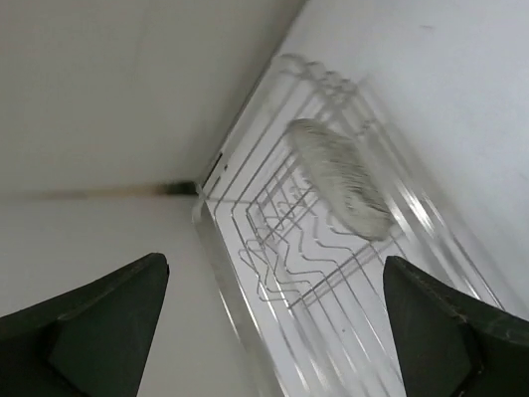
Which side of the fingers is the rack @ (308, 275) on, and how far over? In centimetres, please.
Right: 3.5 cm

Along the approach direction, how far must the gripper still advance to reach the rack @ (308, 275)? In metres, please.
0.214 m

